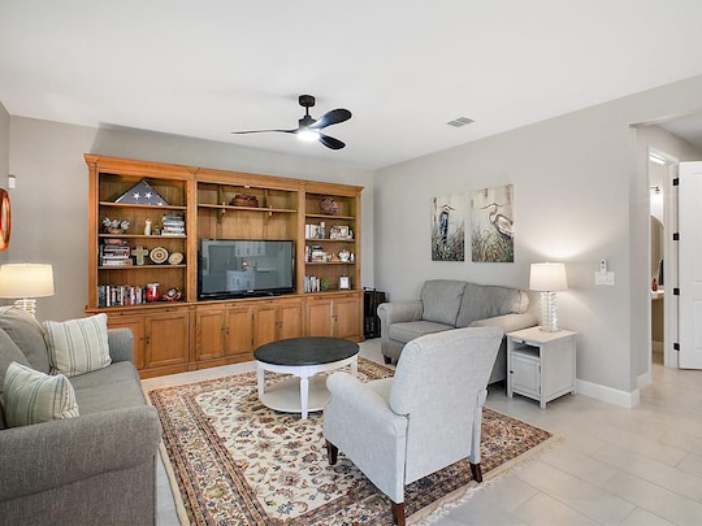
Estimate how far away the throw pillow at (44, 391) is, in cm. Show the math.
Opposite edges: (1, 397), (76, 397)
Real size ≈ 31.6 cm
Size in pixels = 76 - 1 = 75 px
Focal length ≈ 380 px
Distance = focal length × real size / size in pixels = 380 × 31.6 / 75 = 160.1 cm
